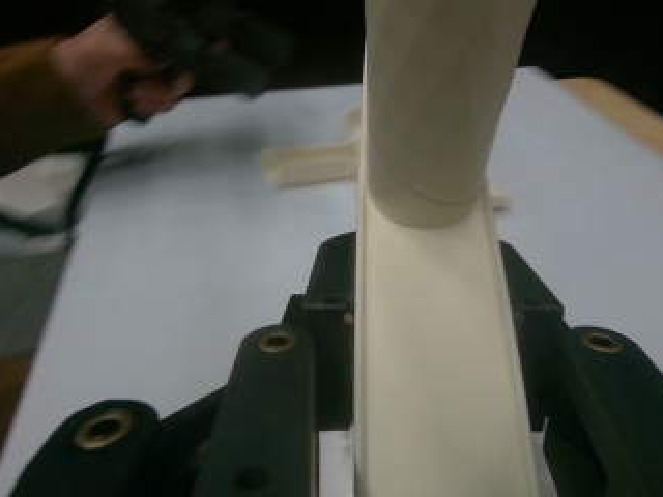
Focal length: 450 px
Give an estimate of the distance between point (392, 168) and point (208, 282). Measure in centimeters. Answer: Roughly 24.3 centimeters.
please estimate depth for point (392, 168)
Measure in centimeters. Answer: Around 8.1 centimeters.
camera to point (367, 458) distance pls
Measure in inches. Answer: About 2.6 inches.
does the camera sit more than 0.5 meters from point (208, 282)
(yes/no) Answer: no
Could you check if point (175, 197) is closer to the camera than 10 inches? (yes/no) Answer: no
